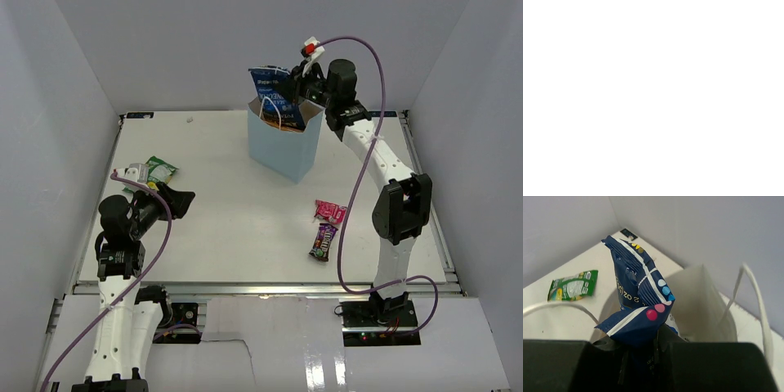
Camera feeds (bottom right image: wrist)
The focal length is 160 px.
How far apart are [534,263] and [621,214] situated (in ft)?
1.371

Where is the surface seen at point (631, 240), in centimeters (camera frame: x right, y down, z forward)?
(-9.7, -24.5, 70.1)

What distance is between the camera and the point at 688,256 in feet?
1.711

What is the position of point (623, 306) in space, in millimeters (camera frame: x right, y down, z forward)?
(-23, 8, 125)

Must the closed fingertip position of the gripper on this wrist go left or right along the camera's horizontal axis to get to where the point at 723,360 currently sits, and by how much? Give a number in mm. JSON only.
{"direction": "right", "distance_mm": 20}

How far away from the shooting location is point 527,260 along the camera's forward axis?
2.047 ft

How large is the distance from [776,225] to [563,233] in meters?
0.706

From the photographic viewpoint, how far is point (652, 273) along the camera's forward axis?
4.45 inches

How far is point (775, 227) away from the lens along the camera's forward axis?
268mm

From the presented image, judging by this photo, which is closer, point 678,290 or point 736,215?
point 678,290

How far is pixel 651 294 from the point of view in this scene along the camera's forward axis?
0.107 meters

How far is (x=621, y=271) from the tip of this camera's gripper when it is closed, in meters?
0.049

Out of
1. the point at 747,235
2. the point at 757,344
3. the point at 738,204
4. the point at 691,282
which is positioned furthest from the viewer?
the point at 757,344

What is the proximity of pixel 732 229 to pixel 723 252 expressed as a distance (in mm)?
65

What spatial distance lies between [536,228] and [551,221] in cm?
5.8

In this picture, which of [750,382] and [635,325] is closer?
[750,382]

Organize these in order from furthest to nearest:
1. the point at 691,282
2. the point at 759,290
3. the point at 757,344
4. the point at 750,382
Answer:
the point at 757,344, the point at 759,290, the point at 691,282, the point at 750,382

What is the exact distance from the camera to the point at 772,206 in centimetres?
25.4

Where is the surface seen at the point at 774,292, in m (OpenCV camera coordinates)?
(0.264, -0.008, 0.345)

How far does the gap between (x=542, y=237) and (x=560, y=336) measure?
40.1 cm

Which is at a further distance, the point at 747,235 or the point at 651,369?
the point at 747,235

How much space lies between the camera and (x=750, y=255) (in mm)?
338

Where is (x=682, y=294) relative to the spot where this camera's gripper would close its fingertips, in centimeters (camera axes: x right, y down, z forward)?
(5.0, -2.0, 9.7)

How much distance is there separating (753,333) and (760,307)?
0.218 ft

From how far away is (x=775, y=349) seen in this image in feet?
1.244

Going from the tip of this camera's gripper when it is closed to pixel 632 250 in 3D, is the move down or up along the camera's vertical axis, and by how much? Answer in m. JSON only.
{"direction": "up", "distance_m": 0.051}

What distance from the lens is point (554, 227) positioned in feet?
2.027
